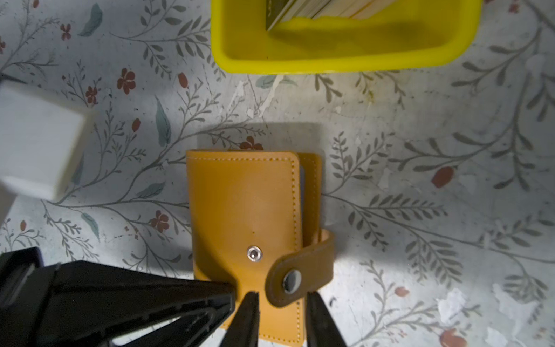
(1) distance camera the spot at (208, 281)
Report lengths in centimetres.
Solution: 14.4 cm.
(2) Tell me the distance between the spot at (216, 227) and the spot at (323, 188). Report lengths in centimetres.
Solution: 6.4 cm.
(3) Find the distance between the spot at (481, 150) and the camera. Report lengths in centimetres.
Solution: 10.6 cm.
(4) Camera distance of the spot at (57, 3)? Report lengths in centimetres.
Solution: 18.2 cm.
